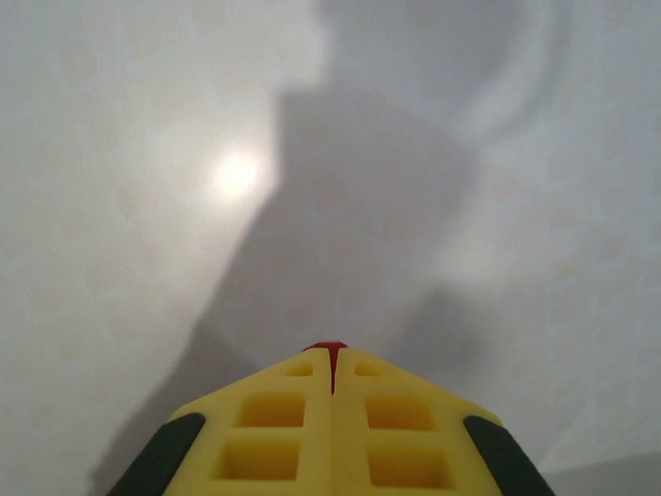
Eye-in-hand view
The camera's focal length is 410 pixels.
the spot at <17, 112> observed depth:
26.8 cm
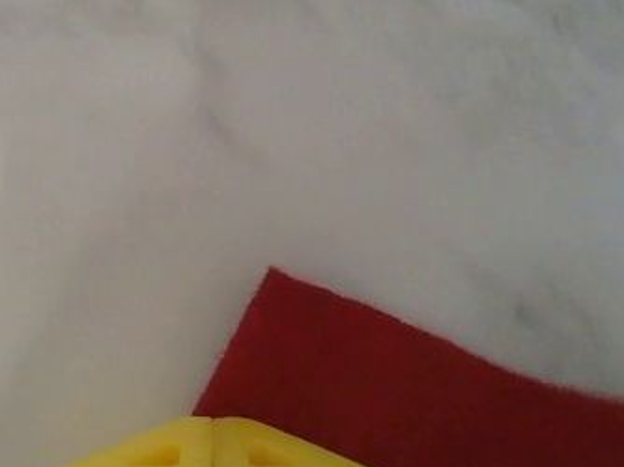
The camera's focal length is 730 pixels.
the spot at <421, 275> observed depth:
10.1 cm
